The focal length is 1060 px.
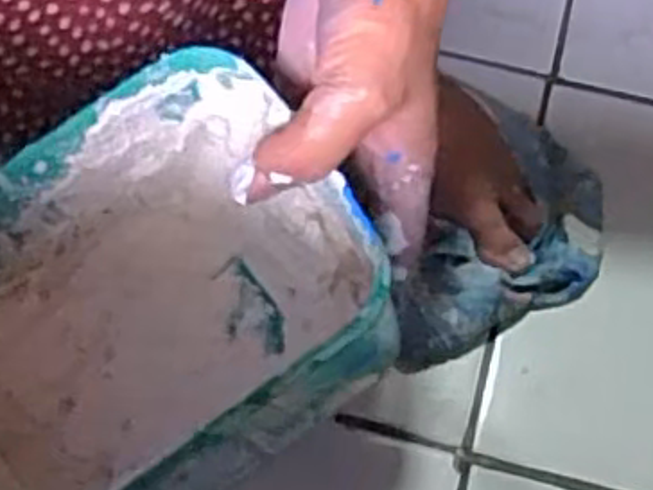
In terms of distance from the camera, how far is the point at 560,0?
831mm

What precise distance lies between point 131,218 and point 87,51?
169mm

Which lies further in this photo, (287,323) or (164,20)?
(164,20)

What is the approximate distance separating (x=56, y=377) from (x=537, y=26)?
20.09 inches

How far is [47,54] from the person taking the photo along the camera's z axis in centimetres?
59.1

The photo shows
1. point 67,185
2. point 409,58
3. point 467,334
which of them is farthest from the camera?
point 467,334

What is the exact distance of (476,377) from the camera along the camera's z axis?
2.154 ft

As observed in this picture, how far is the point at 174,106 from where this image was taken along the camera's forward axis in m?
0.422

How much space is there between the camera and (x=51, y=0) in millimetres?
568

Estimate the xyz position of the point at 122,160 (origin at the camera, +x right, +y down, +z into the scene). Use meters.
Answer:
(-0.083, -0.034, 0.430)

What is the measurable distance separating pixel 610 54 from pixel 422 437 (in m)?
0.365

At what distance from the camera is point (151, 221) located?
460mm

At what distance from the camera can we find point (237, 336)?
0.448 meters

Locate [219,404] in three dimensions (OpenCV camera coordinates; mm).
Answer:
(-45, 67, 440)

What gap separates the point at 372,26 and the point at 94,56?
274mm

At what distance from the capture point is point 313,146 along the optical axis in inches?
14.14

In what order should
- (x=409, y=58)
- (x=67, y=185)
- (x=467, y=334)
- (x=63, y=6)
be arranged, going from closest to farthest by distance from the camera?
(x=409, y=58)
(x=67, y=185)
(x=63, y=6)
(x=467, y=334)

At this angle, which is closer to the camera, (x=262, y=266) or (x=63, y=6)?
(x=262, y=266)

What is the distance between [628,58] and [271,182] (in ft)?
1.753

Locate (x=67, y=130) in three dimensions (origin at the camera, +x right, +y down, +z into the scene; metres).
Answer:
(-0.099, -0.044, 0.405)

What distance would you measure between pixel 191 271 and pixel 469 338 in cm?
25.4

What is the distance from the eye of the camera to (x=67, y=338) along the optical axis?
0.455 meters

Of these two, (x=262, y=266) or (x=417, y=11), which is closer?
(x=417, y=11)
